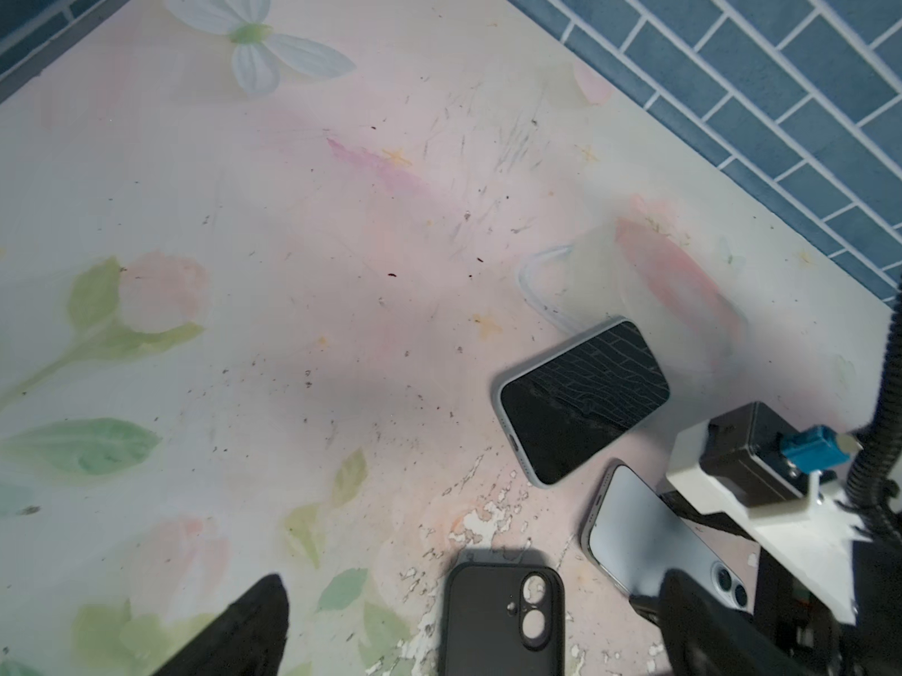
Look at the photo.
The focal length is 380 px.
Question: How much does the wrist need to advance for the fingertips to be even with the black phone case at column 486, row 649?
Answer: Around 0.062 meters to go.

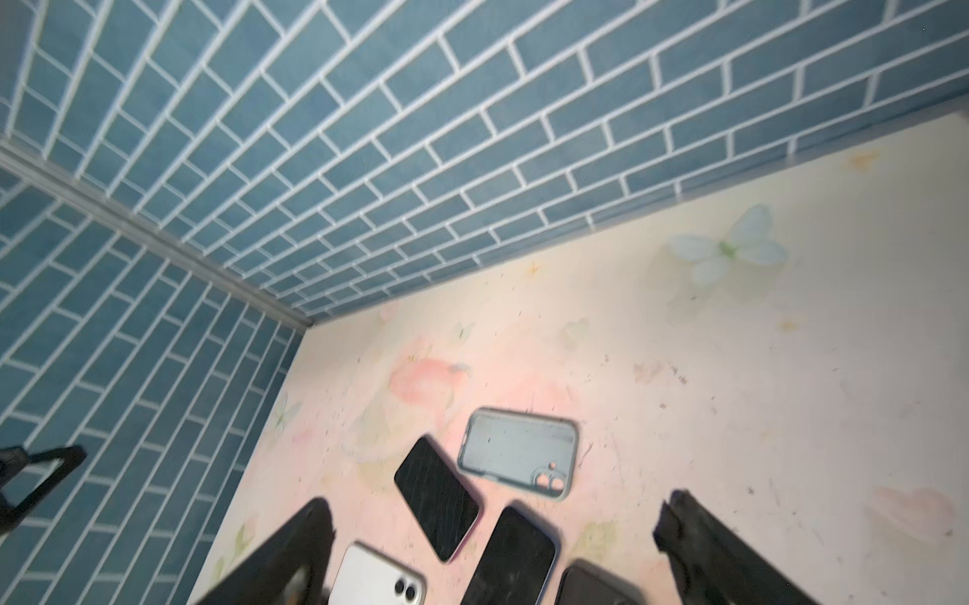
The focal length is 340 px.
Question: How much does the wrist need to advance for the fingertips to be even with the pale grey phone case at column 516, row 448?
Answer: Around 0.237 meters to go.

